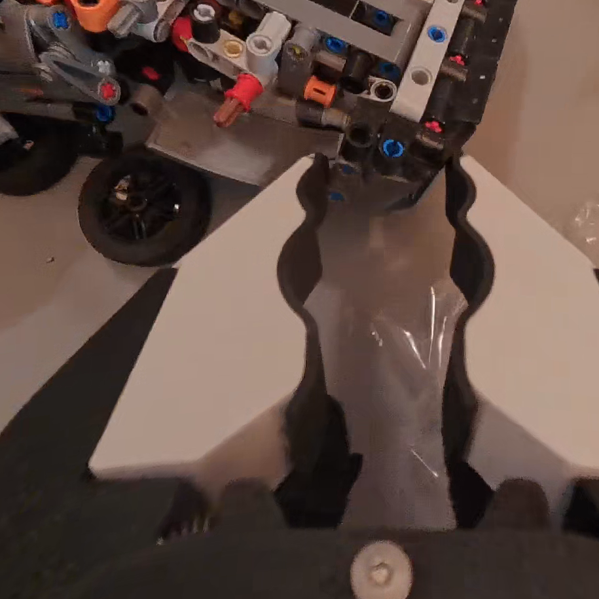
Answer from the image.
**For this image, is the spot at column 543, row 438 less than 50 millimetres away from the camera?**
no

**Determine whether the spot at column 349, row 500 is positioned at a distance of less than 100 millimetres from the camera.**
no

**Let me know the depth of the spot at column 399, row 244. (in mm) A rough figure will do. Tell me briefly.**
About 186 millimetres.

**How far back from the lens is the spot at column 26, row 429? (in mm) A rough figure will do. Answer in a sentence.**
That's 76 millimetres.

